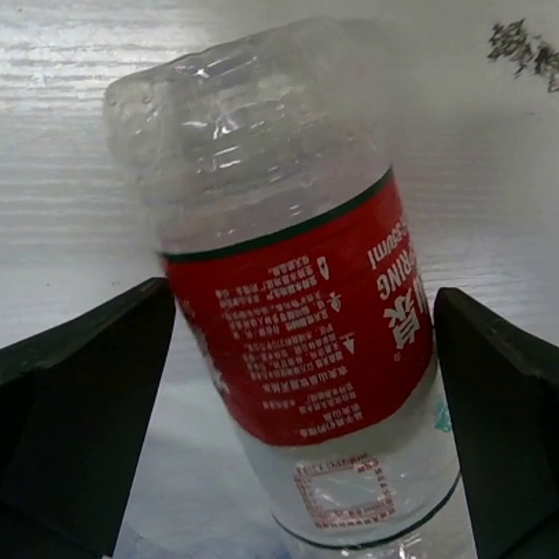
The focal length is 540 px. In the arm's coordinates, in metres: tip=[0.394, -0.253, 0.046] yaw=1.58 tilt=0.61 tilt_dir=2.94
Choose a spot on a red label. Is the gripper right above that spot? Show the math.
Red label: at (309, 315)
Spot straight below the gripper: (300, 294)
Offset right in the image ≈ -0.001 m
Offset up in the image ≈ 0.008 m, after correcting for the viewing angle (in raw pixels, the point is below the landing spot)
Image right, in the arm's axes = (cos(yaw), sin(yaw)) = (cos(1.58), sin(1.58)) = (-0.009, 1.000)
Image up, in the arm's axes = (-sin(yaw), cos(yaw)) = (-1.000, -0.009)
Move = offset right * image right + offset up * image up = -0.001 * (-0.009, 1.000) + 0.008 * (-1.000, -0.009) = (-0.008, -0.001) m
Target = tip + move = (0.394, -0.253) + (-0.008, -0.001) = (0.386, -0.254) m
Length of the move = sqrt((-0.008)^2 + (-0.001)^2) = 0.008 m
Lined up (within 0.02 m)? 0.008 < 0.02, so yes
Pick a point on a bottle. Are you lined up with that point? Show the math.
Bottle: at (250, 140)
Spot straight below the gripper: (300, 294)
Offset right in the image ≈ -0.013 m
Offset up in the image ≈ 0.043 m
Image right, in the arm's axes = (cos(yaw), sin(yaw)) = (cos(1.58), sin(1.58)) = (-0.009, 1.000)
Image up, in the arm's axes = (-sin(yaw), cos(yaw)) = (-1.000, -0.009)
Move = offset right * image right + offset up * image up = -0.013 * (-0.009, 1.000) + 0.043 * (-1.000, -0.009) = (-0.043, -0.013) m
Target = tip + move = (0.394, -0.253) + (-0.043, -0.013) = (0.351, -0.266) m
Length of the move = sqrt((-0.043)^2 + (-0.013)^2) = 0.045 m
Lined up (within 0.02 m)? 0.045 >= 0.02, so no
